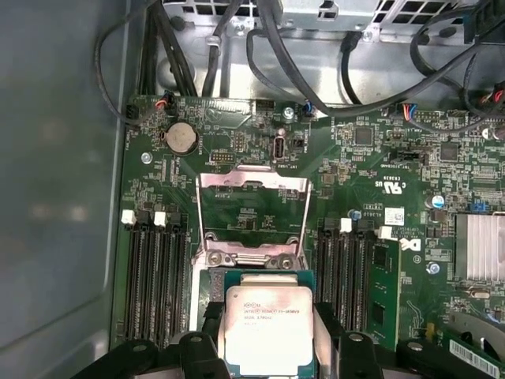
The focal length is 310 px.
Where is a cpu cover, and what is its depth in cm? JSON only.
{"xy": [253, 181], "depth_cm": 21.0}
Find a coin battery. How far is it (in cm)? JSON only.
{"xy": [180, 138], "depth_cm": 20.7}
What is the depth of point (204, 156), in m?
0.212
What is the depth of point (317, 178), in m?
0.210
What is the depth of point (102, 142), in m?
0.188
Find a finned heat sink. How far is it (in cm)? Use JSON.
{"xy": [477, 245], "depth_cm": 19.3}
